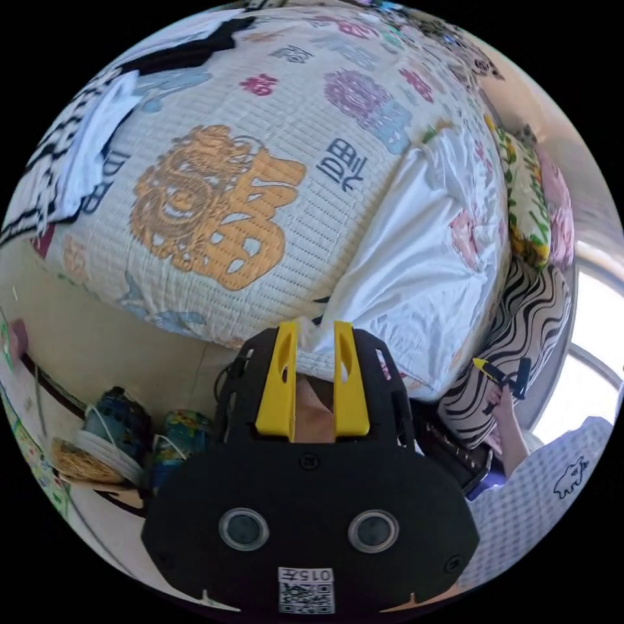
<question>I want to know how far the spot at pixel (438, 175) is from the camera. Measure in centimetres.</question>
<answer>Approximately 26.8 cm.</answer>
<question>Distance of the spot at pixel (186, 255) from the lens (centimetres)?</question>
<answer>Roughly 16.8 cm.</answer>
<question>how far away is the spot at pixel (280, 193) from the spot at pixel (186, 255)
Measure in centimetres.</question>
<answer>approx 13.3 cm</answer>
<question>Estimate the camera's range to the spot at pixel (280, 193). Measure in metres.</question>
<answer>Close to 0.190 m.</answer>
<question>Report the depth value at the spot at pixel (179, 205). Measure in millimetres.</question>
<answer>The camera is 148 mm from the spot at pixel (179, 205).</answer>
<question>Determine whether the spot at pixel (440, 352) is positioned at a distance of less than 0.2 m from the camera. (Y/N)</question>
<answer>N</answer>
